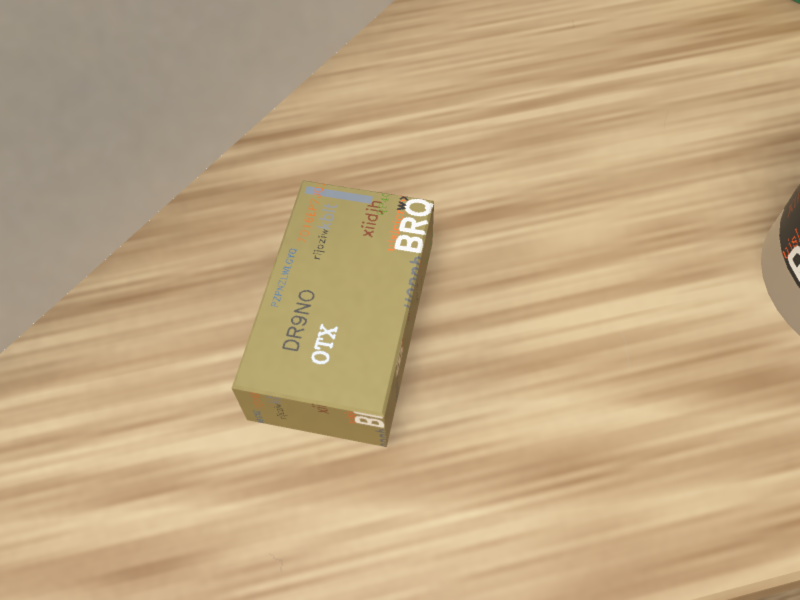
**Estimate the distance from the camera to the box at (x=338, y=314). Round it. Write numbers in words.**
Twenty-two centimetres.

**Estimate depth: the spot at (x=65, y=114). Round it. Write numbers in words.**
Twenty-one centimetres.

**camera to the spot at (x=47, y=230) distance pls
Round it. Write numbers in words.**
Twenty-three centimetres.

**What's the camera depth reading for the spot at (x=390, y=404)? Round it. Write numbers in words.**
Twenty-one centimetres.

**Say how far the spot at (x=65, y=114) is from the box at (x=338, y=314). Round it. Write numbers in words.**
Nine centimetres.

